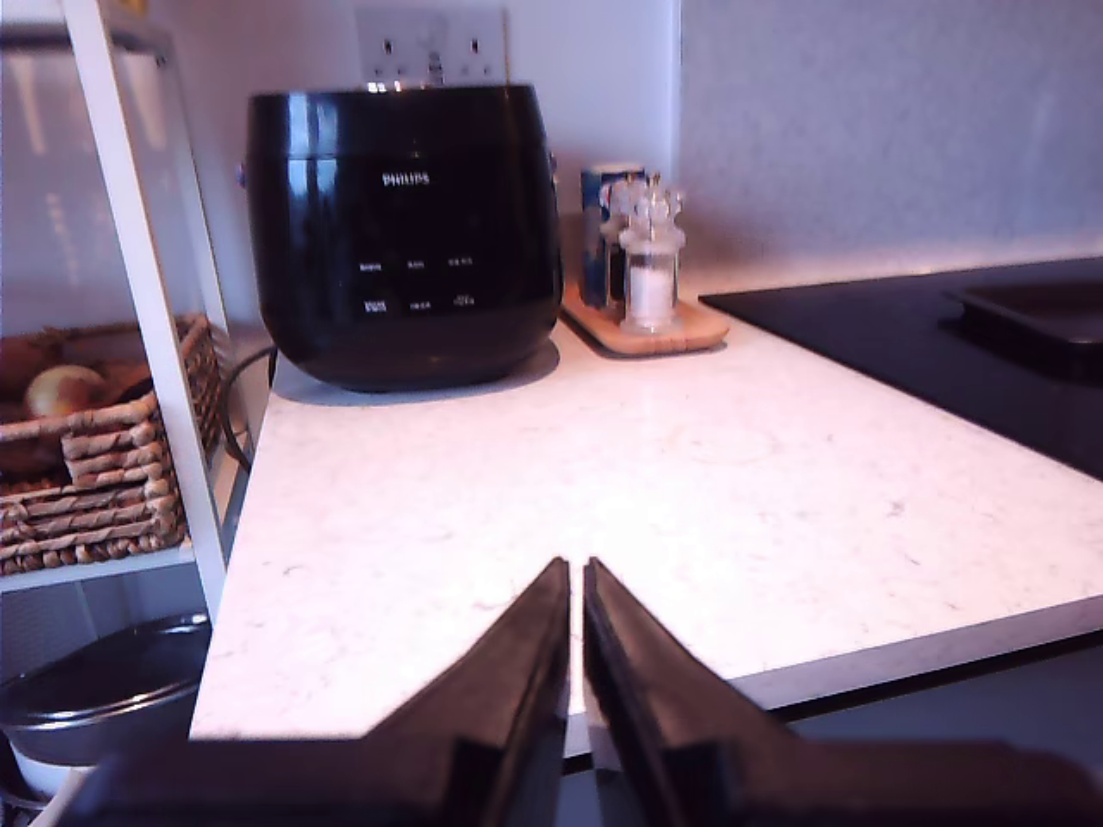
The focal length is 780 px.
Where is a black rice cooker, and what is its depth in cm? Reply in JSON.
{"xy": [405, 235], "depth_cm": 54.8}
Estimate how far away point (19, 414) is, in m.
0.67
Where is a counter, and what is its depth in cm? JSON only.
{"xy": [655, 500], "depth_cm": 43.1}
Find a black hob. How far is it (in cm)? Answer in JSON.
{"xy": [965, 345], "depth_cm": 71.0}
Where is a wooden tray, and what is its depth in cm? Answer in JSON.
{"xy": [660, 341], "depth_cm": 70.1}
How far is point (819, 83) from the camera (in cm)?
95.8
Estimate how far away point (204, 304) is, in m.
0.82
